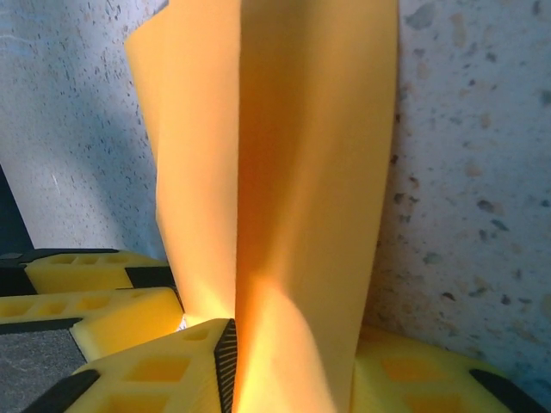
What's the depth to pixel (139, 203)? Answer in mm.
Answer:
165
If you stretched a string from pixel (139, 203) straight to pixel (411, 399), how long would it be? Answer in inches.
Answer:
6
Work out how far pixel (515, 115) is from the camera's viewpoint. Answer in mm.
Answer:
50
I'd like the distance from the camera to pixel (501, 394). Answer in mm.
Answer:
55
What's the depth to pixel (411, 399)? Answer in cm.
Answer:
6
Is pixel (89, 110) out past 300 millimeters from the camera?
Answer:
no
